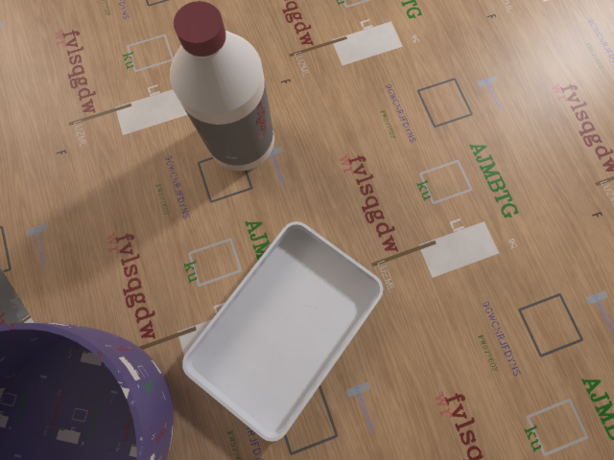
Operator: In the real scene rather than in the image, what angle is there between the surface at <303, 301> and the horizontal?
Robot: 0°
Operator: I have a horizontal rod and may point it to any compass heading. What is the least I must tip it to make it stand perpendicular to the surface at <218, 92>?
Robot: 33°
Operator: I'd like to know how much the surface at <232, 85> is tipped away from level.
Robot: 57°
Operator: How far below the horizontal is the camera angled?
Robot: 78°
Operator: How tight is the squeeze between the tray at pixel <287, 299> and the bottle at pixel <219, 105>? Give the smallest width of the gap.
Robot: 3 in
